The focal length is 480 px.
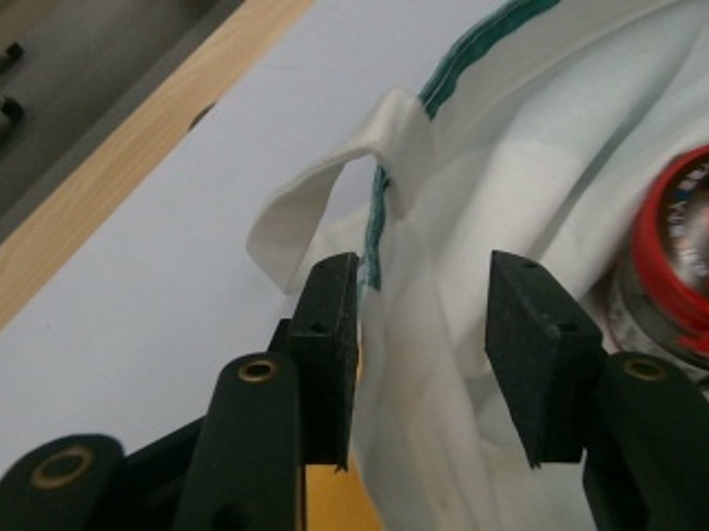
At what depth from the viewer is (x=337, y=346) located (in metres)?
0.076

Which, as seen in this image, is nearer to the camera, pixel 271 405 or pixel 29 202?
pixel 271 405

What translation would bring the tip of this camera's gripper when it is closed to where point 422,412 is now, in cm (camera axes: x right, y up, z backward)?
(0.3, -3.0, -0.9)

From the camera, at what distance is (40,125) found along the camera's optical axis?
1502 mm

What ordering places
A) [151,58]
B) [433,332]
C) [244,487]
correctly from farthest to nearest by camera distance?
[151,58] > [433,332] > [244,487]

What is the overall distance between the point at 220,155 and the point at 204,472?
0.284m

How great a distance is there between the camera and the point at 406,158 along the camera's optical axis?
0.136m

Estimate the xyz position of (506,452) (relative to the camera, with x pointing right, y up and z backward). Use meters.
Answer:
(0.054, -0.067, -0.169)

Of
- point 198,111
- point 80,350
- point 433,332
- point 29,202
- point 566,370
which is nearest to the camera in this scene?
point 566,370

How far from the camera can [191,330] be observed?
0.257 m

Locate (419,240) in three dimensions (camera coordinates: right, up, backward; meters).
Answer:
(0.022, 0.009, -0.162)

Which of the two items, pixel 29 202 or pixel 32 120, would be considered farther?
pixel 32 120

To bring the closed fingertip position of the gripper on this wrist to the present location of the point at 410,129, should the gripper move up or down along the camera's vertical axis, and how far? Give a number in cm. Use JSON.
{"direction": "up", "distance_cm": 4.5}

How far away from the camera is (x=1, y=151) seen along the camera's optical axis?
149.9 cm

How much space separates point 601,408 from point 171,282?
0.250 m

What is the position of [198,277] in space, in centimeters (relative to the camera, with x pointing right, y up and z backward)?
(-8.7, -0.7, -27.2)

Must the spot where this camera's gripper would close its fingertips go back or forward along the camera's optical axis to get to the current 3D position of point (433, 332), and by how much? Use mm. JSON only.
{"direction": "forward", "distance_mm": 22}

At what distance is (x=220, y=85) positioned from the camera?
1.237 ft

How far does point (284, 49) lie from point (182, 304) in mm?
194

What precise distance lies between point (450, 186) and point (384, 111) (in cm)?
5.1

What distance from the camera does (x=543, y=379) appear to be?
0.246 ft

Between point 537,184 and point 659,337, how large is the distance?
0.063m

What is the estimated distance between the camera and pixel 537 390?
0.255ft

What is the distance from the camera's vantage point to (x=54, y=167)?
4.556ft

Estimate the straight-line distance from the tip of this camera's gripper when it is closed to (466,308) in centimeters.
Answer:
5.1

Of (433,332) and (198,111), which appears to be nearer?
(433,332)

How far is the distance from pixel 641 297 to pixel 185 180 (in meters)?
0.264
